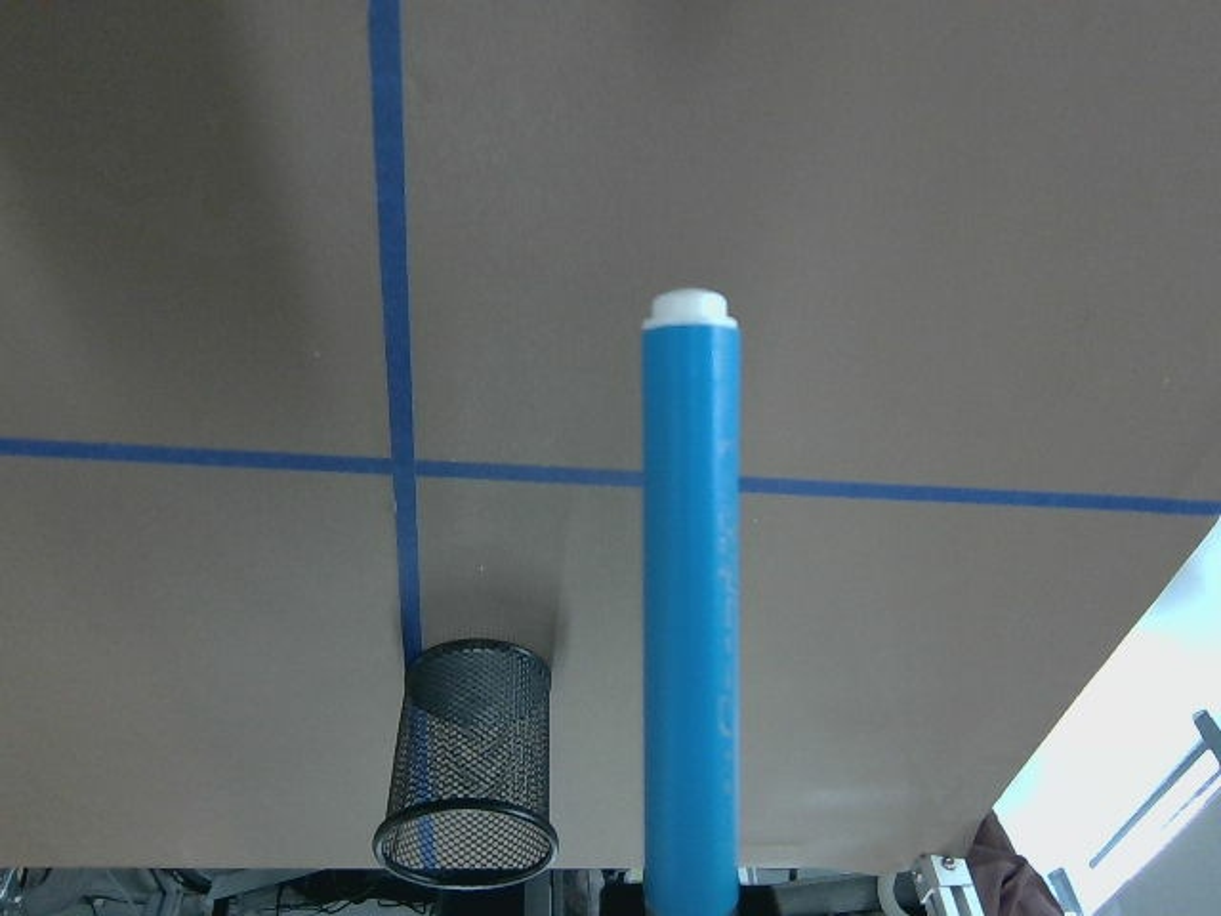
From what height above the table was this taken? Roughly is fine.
29 cm
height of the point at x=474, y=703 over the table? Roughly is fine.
5 cm
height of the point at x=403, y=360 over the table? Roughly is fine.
0 cm
